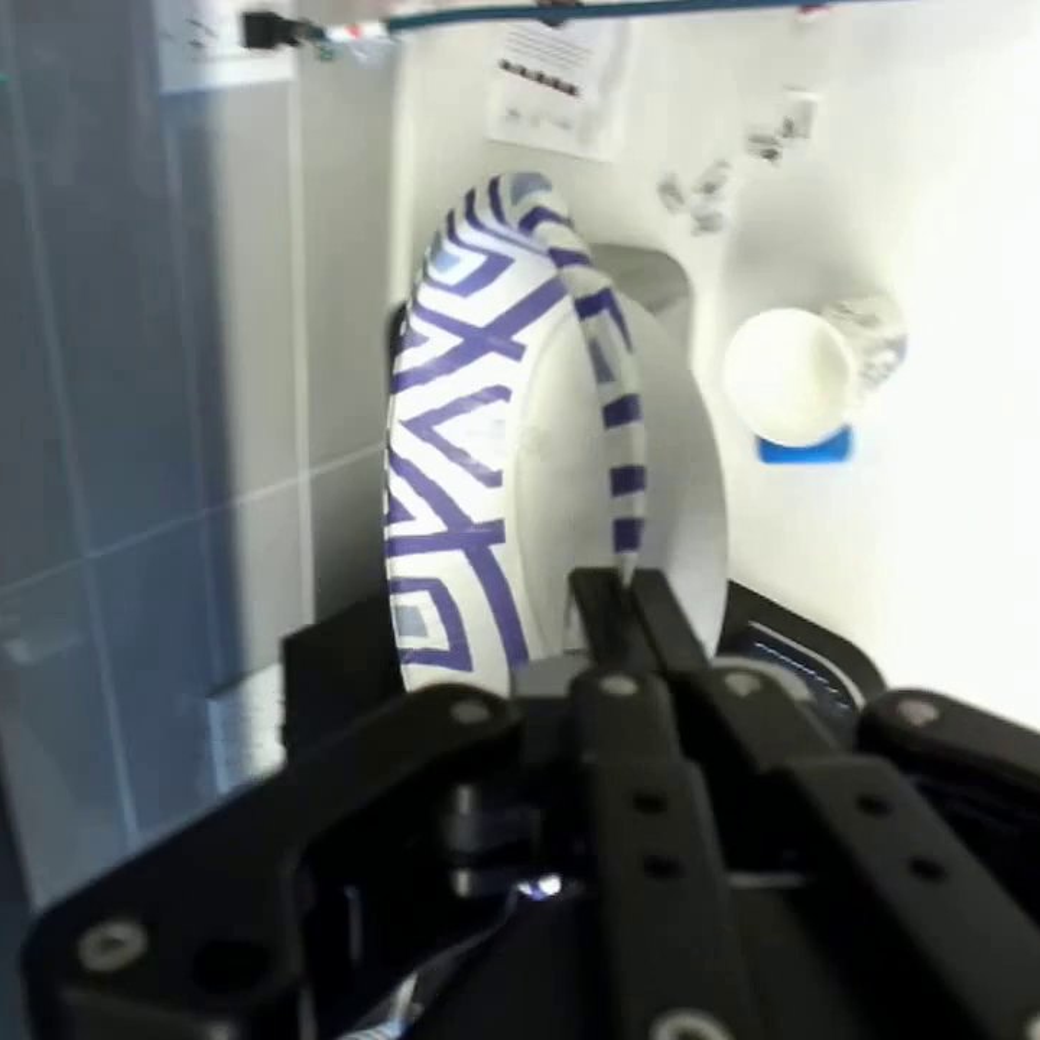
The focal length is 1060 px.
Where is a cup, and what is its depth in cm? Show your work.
Pixel: (808, 363)
Endpoints: (808, 311), (826, 439)
Span in pixels = sqrt((826 - 808)**2 + (439 - 311)**2) = 129 px
True span ~ 8.5 cm
Distance from the camera = focal length * true span / span in pixels = 1060 * 8.5 / 129 = 69.8 cm
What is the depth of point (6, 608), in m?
0.795
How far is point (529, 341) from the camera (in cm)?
19.5
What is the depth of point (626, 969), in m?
0.074
